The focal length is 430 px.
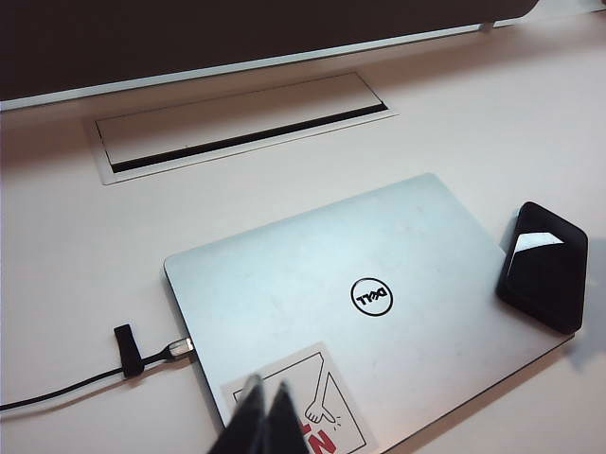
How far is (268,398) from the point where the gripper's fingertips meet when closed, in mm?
255

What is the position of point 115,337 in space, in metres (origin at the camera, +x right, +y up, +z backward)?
(-0.165, -0.092, -0.364)

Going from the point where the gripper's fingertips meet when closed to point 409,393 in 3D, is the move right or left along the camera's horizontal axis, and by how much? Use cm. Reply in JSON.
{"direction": "right", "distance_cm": 8.9}

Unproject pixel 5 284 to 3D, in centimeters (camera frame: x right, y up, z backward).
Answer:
(-27.0, -5.0, -38.1)

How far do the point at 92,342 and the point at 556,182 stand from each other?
1.845 ft

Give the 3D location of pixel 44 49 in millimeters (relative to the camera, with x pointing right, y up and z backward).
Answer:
(-287, 192, -462)

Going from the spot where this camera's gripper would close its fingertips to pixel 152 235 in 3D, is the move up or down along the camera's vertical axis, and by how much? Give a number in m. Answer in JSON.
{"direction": "up", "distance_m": 0.031}

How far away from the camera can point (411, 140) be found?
57.7 centimetres

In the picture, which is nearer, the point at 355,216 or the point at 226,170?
the point at 355,216

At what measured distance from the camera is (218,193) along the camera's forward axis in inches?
18.75

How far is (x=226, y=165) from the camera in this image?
1.656ft

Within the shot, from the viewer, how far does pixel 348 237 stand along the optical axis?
0.44 metres

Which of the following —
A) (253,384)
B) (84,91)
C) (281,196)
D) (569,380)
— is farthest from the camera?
(84,91)

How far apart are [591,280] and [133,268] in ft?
1.56

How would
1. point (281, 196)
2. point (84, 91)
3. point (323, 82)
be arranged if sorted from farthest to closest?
point (323, 82) > point (84, 91) > point (281, 196)

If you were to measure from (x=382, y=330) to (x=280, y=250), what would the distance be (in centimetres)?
12.1

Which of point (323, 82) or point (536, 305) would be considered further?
point (323, 82)

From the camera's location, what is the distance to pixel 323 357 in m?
0.36

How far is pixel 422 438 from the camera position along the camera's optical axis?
34.7 centimetres

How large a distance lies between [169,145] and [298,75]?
232 millimetres

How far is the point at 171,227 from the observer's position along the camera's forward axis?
44.0 centimetres

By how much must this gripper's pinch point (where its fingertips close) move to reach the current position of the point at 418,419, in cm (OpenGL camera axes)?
(9.4, -11.2, -24.3)

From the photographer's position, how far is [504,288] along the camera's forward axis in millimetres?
412

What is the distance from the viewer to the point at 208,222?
1.476ft

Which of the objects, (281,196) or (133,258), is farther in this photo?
(281,196)

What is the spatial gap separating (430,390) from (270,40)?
480 millimetres

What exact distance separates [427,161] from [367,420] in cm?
34.1
